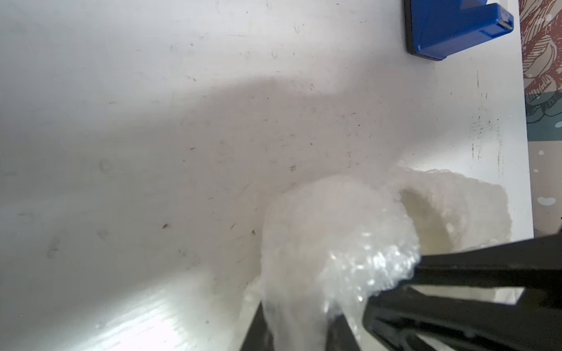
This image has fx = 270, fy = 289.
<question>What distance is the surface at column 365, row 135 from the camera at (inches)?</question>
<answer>About 7.7 inches.</answer>
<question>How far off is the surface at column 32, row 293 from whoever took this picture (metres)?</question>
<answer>0.100 metres.</answer>
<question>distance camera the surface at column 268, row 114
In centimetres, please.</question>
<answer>About 14.7 centimetres from the camera.</answer>
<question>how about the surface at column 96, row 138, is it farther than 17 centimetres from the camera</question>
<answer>No</answer>
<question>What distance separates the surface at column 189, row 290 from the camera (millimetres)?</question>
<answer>Looks like 131 millimetres.</answer>
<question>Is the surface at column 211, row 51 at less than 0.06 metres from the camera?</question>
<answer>No</answer>
